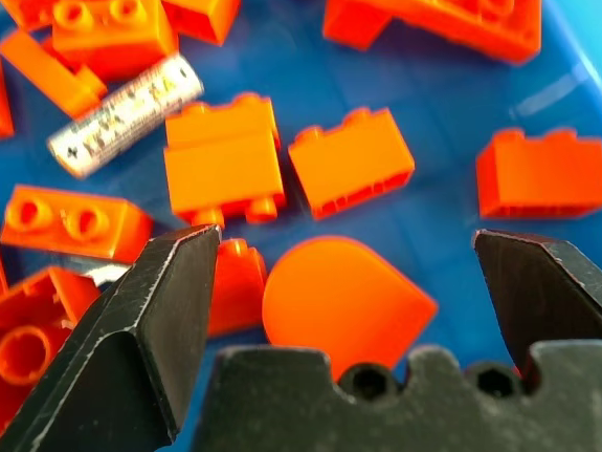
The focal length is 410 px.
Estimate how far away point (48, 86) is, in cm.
11.9
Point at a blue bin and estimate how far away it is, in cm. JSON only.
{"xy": [448, 95], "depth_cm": 13.4}
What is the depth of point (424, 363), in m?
0.06
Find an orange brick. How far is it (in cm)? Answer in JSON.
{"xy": [50, 220], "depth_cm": 10.4}
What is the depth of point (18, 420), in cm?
5.1
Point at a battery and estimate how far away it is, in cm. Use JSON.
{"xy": [90, 142], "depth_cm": 11.8}
